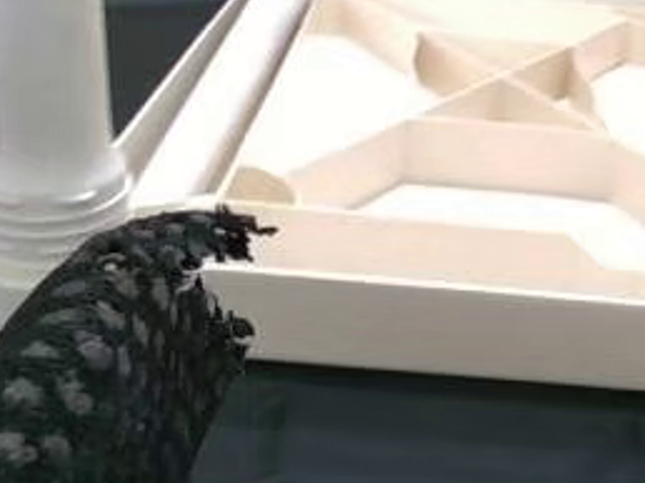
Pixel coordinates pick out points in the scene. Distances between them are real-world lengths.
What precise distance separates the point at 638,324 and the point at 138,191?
0.639 feet

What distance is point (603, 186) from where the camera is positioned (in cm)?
46.0

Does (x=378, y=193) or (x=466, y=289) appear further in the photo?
(x=378, y=193)

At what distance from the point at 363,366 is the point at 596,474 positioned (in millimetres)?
83

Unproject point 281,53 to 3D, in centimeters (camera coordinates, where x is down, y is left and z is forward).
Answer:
(-11.2, 2.3, 60.3)

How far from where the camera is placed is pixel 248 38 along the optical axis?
0.591m

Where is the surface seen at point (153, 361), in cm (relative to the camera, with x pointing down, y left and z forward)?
(0.9, 1.3, 8.3)

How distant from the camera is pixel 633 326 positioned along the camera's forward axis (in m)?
0.316

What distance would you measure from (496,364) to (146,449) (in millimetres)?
263

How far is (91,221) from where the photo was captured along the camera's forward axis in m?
0.324

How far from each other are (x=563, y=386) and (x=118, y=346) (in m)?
0.279

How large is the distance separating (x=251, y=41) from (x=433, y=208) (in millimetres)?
190

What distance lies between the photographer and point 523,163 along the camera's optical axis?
46.7 centimetres

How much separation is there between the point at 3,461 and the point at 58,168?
25.6 centimetres

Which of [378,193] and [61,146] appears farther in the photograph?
[378,193]

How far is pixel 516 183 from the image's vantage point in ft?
1.543

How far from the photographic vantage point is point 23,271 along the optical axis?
1.050 ft

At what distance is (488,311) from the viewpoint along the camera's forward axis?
0.324 metres

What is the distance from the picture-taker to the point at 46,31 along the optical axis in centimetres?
29.3

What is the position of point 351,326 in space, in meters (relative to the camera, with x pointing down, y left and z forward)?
(0.028, -0.010, 0.335)
